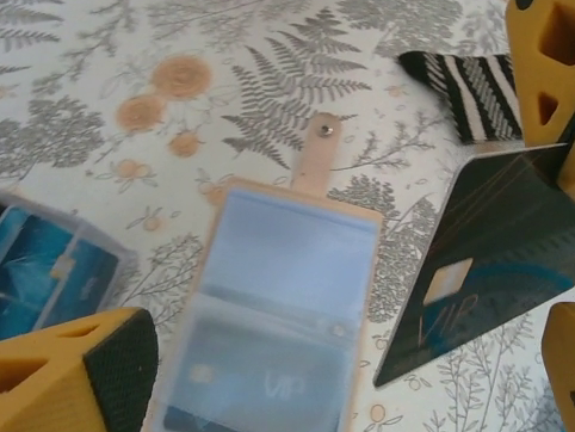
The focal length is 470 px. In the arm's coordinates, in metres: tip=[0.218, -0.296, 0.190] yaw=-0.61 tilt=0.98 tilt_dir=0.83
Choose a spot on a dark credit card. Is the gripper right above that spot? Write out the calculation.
Dark credit card: pixel (499, 250)
Going straight down, the gripper lands at: (288, 390)
Gap right in the picture: about 0.030 m
Gap up in the picture: about 0.015 m
Picture right, in the arm's axes = (cos(yaw), sin(yaw)) = (cos(-0.61), sin(-0.61)) = (0.820, -0.573)
Picture up, in the arm's axes = (-sin(yaw), cos(yaw)) = (0.573, 0.820)
Move = gap right * picture right + gap up * picture up = 0.030 * (0.820, -0.573) + 0.015 * (0.573, 0.820) = (0.033, -0.005) m
New position = tip + move = (0.218, -0.296) + (0.033, -0.005) = (0.251, -0.301) m
Distance to move = sqrt(0.033^2 + (-0.005)^2) = 0.033 m
Lined up (within 0.02 m)? 0.033 >= 0.02, so no
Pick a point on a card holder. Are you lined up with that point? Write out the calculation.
Card holder: pixel (274, 288)
Going straight down, the gripper lands at: (288, 390)
Gap right in the picture: about -0.011 m
Gap up in the picture: about 0.054 m
Picture right, in the arm's axes = (cos(yaw), sin(yaw)) = (cos(-0.61), sin(-0.61)) = (0.820, -0.573)
Picture up, in the arm's axes = (-sin(yaw), cos(yaw)) = (0.573, 0.820)
Move = gap right * picture right + gap up * picture up = -0.011 * (0.820, -0.573) + 0.054 * (0.573, 0.820) = (0.022, 0.051) m
New position = tip + move = (0.218, -0.296) + (0.022, 0.051) = (0.240, -0.245) m
Distance to move = sqrt(0.022^2 + 0.051^2) = 0.056 m
Lined up (within 0.02 m)? 0.056 >= 0.02, so no
